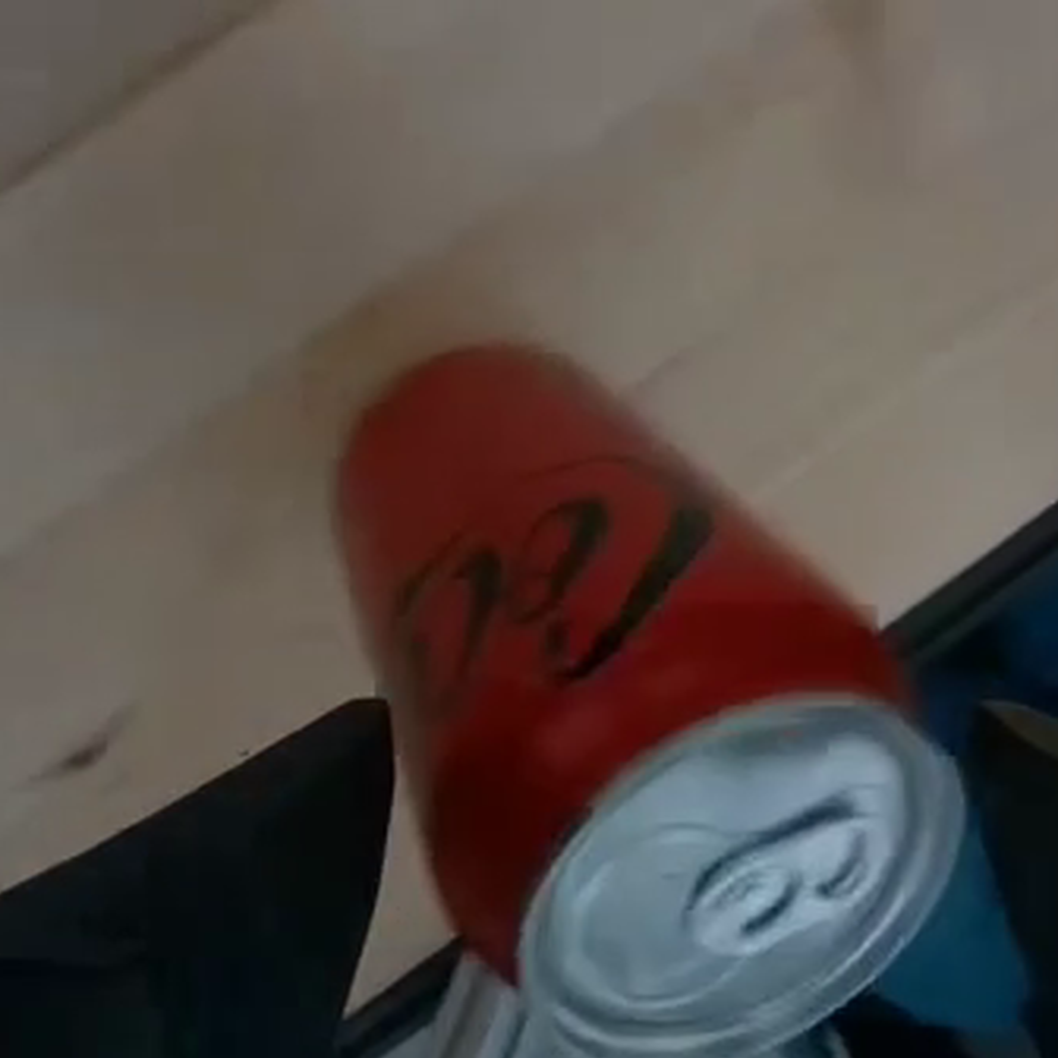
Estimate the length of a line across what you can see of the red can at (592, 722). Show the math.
True span ~ 6.5 cm
Edges: (437, 889), (766, 537)
Apparent span = sqrt((766 - 437)**2 + (889 - 537)**2) = 482 px
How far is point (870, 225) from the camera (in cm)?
23.4
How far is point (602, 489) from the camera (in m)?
0.152
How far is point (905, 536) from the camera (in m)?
0.286
